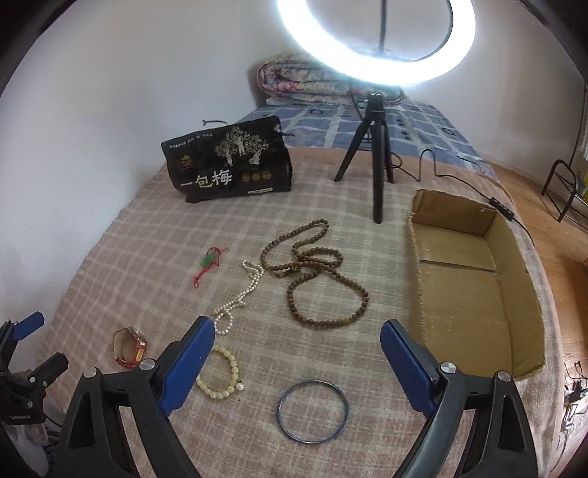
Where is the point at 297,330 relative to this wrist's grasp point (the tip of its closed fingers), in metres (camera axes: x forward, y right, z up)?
(0.113, 0.000, -0.047)

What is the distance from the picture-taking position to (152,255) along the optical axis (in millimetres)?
342

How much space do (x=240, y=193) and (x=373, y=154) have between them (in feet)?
0.825

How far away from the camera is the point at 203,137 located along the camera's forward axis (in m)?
0.335

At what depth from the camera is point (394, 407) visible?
0.568 feet

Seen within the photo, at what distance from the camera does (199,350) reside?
0.288ft

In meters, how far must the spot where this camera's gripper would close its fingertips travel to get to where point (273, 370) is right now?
0.123

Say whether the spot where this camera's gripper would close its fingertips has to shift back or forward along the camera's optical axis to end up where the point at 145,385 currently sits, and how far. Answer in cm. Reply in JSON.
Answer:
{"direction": "back", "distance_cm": 7.5}

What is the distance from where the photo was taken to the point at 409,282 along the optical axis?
255 mm

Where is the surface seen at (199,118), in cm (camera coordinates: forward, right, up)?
(66.2, -35.0, 50.0)

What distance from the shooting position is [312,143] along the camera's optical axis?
1.914 feet

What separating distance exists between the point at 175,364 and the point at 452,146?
2.931ft

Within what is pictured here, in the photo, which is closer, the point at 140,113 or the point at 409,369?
the point at 409,369

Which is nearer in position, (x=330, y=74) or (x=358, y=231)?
(x=358, y=231)

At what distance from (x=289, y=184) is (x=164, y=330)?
0.324 metres

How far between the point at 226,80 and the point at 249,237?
839mm

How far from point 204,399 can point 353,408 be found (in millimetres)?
157

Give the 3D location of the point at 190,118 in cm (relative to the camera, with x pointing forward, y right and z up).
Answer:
(62.0, -36.4, 47.6)

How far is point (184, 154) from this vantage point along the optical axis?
1.173ft

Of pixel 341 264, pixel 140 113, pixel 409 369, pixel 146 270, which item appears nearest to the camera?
pixel 409 369

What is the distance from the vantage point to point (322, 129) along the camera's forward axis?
2.165 feet

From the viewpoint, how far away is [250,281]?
29.2cm

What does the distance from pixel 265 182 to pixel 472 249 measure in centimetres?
37.5

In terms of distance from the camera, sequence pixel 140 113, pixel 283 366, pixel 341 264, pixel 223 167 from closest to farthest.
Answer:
pixel 283 366 → pixel 341 264 → pixel 223 167 → pixel 140 113

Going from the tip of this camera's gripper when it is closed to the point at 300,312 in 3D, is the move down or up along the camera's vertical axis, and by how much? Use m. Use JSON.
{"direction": "down", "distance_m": 0.029}

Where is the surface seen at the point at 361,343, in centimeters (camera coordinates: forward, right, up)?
(22.4, 7.1, -9.5)

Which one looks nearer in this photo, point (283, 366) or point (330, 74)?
point (283, 366)
